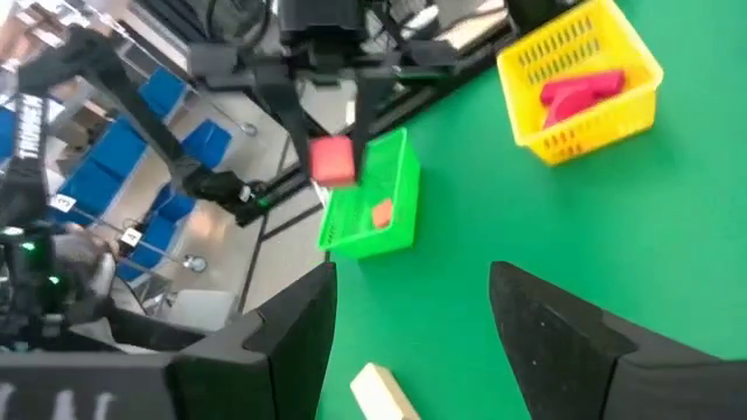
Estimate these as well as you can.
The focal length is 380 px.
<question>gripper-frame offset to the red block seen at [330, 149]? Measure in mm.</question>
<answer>44 mm to the left / 1 mm up / 184 mm forward.</answer>
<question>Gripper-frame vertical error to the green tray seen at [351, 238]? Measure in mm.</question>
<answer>118 mm down.</answer>
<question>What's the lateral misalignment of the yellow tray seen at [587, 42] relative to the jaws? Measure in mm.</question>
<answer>209 mm to the right.</answer>
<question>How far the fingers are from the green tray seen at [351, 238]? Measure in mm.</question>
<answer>Approx. 312 mm.</answer>
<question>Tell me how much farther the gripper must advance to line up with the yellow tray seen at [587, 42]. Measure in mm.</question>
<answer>Approx. 330 mm.</answer>
